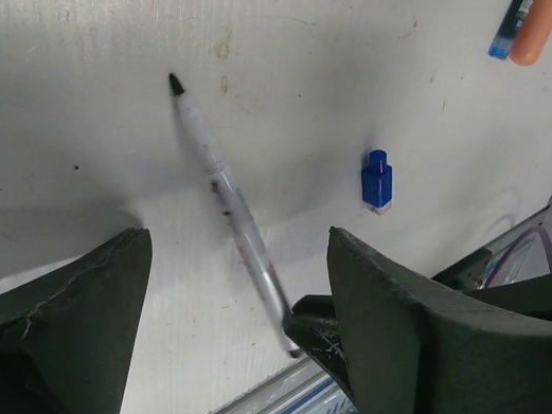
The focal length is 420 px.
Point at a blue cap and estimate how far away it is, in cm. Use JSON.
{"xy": [377, 174], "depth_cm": 22.3}
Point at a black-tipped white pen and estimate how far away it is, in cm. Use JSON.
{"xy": [248, 239], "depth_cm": 19.2}
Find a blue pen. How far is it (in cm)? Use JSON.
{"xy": [500, 49], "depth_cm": 25.9}
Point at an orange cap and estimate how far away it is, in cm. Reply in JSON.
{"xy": [547, 7], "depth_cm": 25.2}
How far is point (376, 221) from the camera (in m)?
0.264
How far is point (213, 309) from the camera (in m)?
0.197
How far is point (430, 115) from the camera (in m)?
0.250
